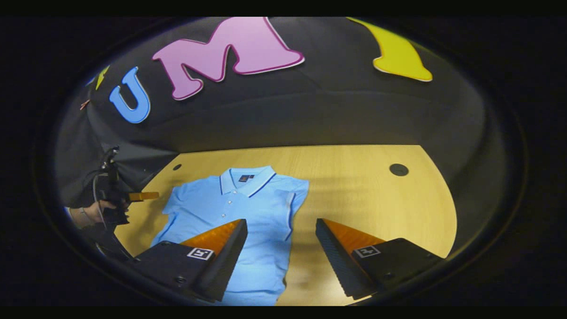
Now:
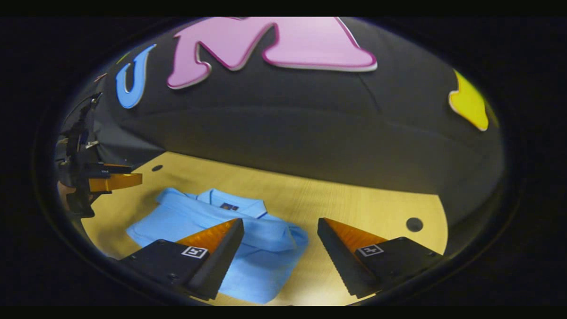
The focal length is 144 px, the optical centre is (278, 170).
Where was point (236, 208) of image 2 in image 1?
[249, 176]
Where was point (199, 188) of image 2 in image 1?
[216, 172]
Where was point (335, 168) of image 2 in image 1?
[314, 133]
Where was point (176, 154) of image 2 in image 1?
[190, 153]
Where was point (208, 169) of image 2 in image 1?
[219, 158]
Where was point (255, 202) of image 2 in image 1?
[262, 169]
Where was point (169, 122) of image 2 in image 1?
[176, 129]
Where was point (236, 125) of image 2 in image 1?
[234, 118]
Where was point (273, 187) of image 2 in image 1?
[273, 158]
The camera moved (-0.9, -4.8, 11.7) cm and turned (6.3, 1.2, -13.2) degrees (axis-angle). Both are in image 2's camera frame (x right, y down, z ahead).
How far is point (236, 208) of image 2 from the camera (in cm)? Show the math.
In image 1: (249, 176)
Lens distortion: too large to triangulate
Depth: about 29.8 cm
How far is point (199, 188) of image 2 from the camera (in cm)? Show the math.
In image 1: (216, 172)
Lens distortion: too large to triangulate
Depth: about 35.6 cm
